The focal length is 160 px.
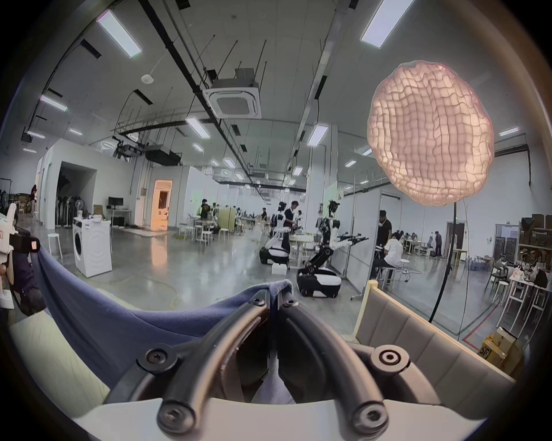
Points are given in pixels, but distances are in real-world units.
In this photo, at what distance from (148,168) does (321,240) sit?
750.0cm

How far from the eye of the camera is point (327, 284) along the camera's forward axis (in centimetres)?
219.7

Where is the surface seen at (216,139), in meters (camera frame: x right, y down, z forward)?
(-2.446, -3.310, 5.874)

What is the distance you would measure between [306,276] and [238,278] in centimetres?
121.4

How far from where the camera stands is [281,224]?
146.88 inches

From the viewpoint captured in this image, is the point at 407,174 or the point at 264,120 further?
the point at 264,120

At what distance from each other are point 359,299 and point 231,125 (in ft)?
21.73

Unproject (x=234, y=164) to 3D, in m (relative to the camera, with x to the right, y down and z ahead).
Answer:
(-1.851, -2.478, 6.778)

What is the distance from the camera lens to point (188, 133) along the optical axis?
534.5 centimetres

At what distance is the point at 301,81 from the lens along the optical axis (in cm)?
329.2

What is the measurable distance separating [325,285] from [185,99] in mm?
5531

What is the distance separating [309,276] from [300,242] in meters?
1.35

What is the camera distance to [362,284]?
2306 mm

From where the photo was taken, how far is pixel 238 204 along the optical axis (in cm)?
670.5

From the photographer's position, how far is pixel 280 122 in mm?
5224

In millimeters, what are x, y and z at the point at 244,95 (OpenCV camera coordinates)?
(-549, -2152, 2239)

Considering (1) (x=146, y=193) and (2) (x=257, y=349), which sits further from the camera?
(1) (x=146, y=193)

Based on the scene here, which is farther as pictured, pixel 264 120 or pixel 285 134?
pixel 285 134

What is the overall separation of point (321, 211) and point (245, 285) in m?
3.95

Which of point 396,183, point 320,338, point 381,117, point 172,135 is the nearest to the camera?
point 320,338

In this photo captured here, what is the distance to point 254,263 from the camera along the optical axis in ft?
12.28

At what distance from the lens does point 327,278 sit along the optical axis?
2.29 metres

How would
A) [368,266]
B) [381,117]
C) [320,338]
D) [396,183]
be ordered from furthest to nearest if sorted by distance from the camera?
[368,266], [396,183], [381,117], [320,338]
